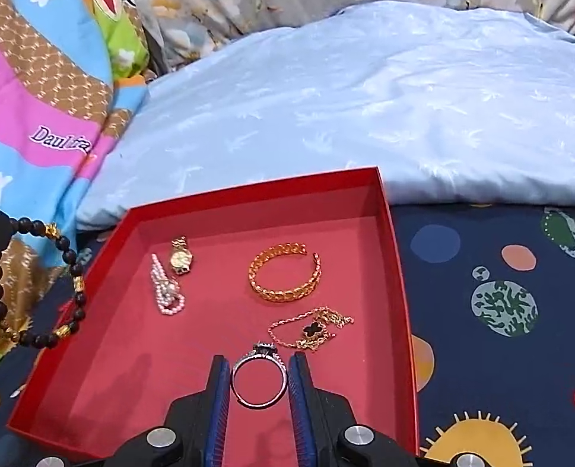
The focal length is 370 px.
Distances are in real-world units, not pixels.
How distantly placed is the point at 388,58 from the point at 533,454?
63.2 cm

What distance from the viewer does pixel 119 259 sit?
31.3 centimetres

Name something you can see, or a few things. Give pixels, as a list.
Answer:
- ring (259, 383)
- red tray (397, 294)

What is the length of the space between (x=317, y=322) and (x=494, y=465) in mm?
146

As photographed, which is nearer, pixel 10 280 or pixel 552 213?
pixel 552 213

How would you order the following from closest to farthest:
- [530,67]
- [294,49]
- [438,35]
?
[530,67] → [438,35] → [294,49]

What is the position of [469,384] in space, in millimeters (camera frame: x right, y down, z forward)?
(107, 84, 182)

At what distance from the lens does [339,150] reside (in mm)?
356

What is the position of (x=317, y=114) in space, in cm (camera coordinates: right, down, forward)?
(3.8, -14.8, 44.3)

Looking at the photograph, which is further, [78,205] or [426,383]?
[78,205]

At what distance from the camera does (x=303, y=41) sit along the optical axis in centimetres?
82.7

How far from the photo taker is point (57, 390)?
211mm

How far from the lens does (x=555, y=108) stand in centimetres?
37.5

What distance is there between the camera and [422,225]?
0.299 metres

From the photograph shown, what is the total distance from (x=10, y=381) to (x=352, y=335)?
31.3cm

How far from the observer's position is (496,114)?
0.374 meters

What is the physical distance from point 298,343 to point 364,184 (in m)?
0.145

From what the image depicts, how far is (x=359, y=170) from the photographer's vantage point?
0.297 meters
